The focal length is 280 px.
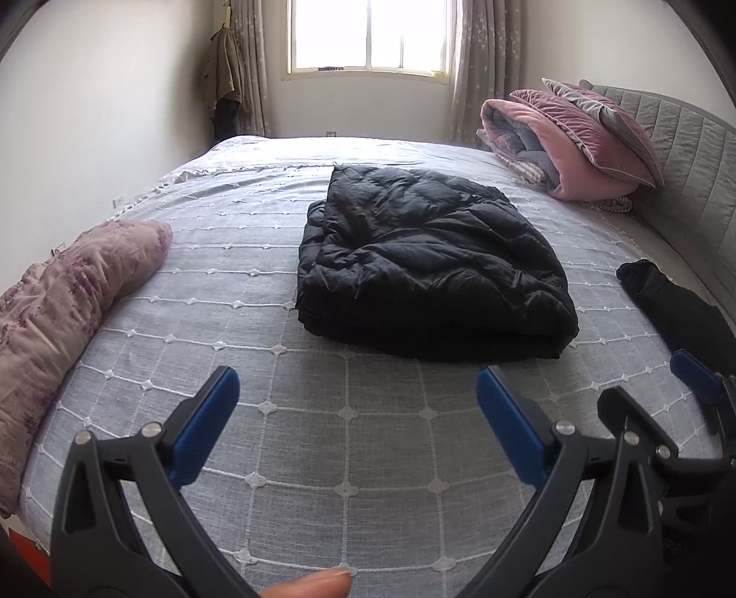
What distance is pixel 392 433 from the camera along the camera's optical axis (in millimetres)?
208

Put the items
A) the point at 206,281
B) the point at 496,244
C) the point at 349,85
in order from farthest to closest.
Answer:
the point at 349,85 → the point at 206,281 → the point at 496,244

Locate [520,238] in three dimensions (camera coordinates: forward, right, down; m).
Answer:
(0.287, 0.192, -0.061)

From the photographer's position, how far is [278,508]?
0.511 feet

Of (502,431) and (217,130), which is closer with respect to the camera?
(502,431)

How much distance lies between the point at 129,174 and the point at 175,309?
1468mm

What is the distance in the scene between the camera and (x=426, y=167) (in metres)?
0.873

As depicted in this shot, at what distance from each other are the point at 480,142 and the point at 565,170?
60.82 inches

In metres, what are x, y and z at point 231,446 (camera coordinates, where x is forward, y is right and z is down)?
(0.191, -0.103, 0.129)

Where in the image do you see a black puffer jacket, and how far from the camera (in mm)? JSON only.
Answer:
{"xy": [428, 258], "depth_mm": 234}

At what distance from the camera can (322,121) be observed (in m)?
2.013

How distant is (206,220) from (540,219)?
2.595 ft

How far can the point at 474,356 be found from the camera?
251 millimetres

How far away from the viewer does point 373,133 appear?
209.0 centimetres

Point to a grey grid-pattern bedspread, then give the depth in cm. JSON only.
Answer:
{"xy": [322, 442], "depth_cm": 20.2}

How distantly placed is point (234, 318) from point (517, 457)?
0.312 meters

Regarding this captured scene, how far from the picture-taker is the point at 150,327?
0.953 ft

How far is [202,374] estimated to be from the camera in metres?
0.247
